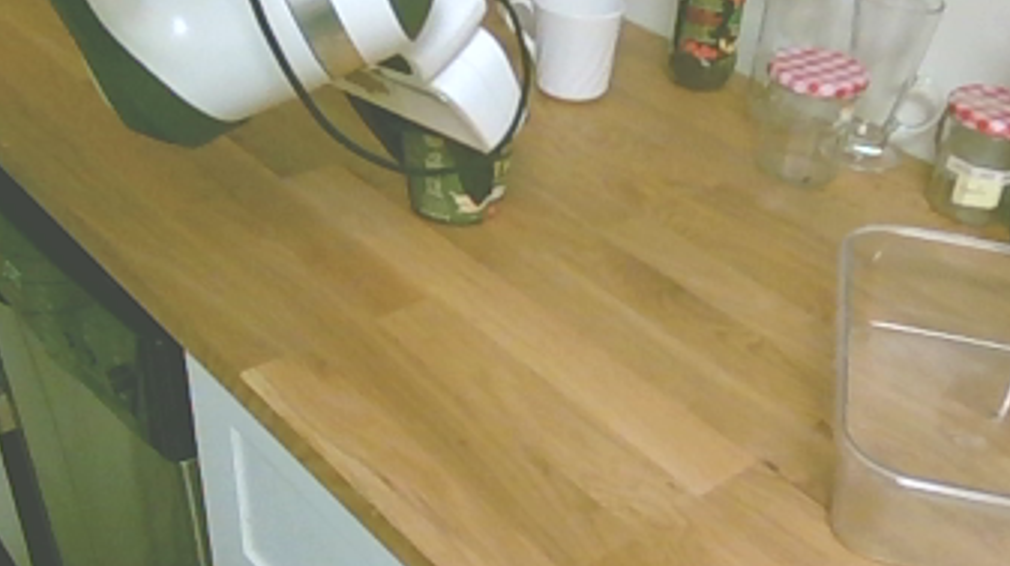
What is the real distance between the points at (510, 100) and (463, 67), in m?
0.045
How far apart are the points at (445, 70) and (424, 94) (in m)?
0.048
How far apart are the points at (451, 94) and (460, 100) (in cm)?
0.7
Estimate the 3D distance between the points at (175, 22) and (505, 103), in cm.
22.5
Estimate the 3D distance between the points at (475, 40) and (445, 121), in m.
0.068
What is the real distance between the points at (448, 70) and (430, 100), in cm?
4.9
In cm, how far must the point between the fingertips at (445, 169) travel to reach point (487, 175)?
4.6
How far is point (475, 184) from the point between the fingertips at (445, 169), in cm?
5.0
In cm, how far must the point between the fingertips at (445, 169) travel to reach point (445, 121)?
12.6
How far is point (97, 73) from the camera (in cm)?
56.4
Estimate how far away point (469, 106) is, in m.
0.707
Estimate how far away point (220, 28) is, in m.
0.562
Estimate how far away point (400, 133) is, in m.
0.869
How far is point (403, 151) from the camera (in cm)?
88.1
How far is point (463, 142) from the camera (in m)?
0.788
